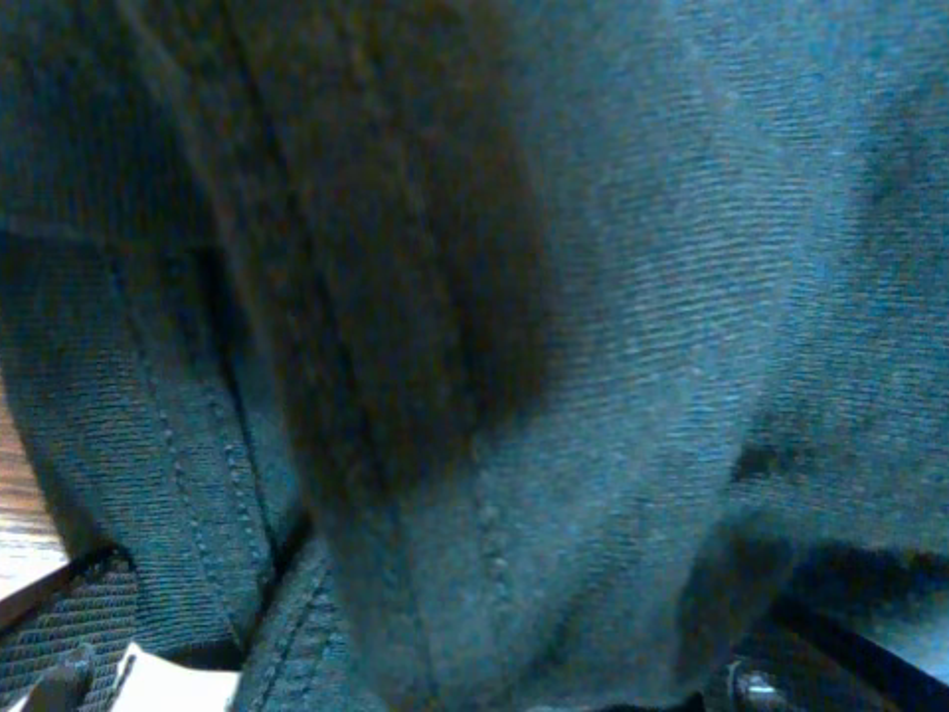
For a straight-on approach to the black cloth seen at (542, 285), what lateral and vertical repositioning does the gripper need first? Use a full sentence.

For the TCP to aim directly at the black cloth seen at (542, 285), the required in-plane correction is 1.3 centimetres right and 5.1 centimetres up.

